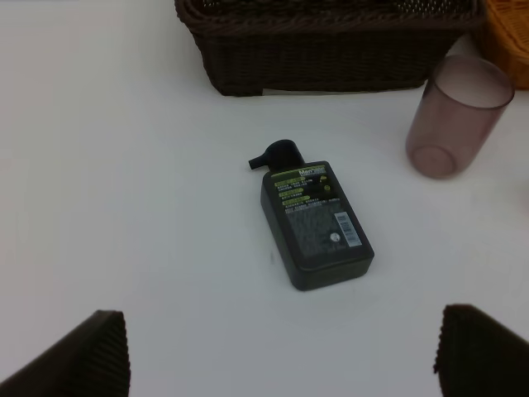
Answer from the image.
**If a gripper meant to grasp the rightmost of the cup at (x=457, y=115) or the flask at (x=314, y=222) in the image slipped onto the other one, which did it end up grasping?**
The flask

**To get the flask at (x=314, y=222) sliding away from the cup at (x=457, y=115), which side of it do I hit, right or left, camera view?**
Right

